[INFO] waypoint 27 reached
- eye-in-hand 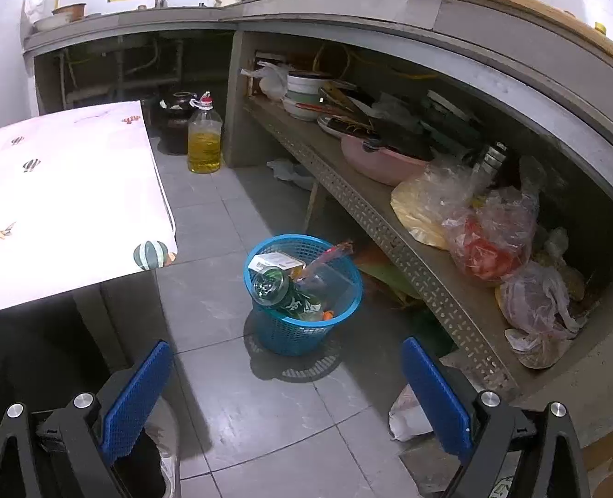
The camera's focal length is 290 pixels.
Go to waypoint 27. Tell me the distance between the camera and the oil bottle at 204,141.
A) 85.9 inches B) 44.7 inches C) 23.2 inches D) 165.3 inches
B)
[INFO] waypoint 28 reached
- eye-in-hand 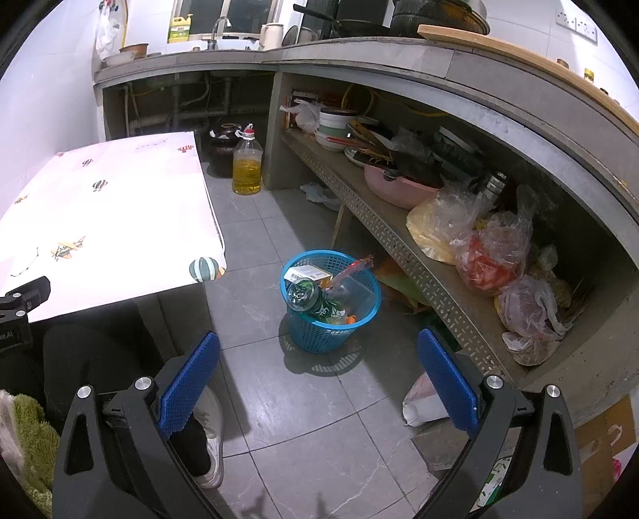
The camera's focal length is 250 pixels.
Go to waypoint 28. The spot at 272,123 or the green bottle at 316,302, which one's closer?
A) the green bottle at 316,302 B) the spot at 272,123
A)
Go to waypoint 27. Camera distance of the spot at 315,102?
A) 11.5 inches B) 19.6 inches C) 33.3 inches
C)
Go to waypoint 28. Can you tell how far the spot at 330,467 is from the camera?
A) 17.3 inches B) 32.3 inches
A)
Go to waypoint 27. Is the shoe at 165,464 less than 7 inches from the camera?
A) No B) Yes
A)
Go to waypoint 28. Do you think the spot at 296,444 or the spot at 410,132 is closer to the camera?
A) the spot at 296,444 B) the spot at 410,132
A)
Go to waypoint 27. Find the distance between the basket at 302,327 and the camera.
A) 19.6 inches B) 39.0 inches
A)
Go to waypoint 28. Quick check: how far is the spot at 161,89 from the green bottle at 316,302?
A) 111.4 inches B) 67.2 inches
B)
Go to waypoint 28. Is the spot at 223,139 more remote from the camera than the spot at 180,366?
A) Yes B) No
A)
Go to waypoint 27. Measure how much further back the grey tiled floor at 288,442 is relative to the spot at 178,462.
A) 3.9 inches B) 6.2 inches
A)
